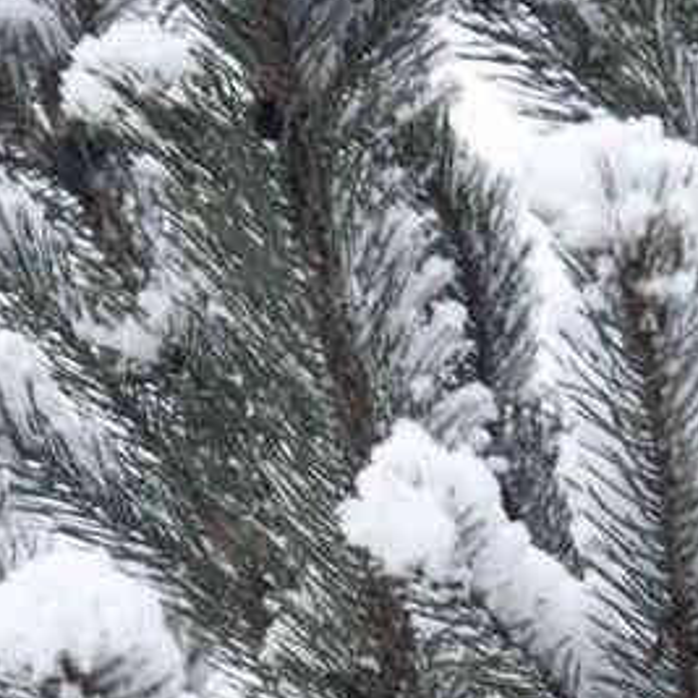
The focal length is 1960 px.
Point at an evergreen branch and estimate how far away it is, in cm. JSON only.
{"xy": [498, 328], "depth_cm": 101.7}
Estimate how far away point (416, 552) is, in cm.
71.2
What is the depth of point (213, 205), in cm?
83.9
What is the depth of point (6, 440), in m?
0.979
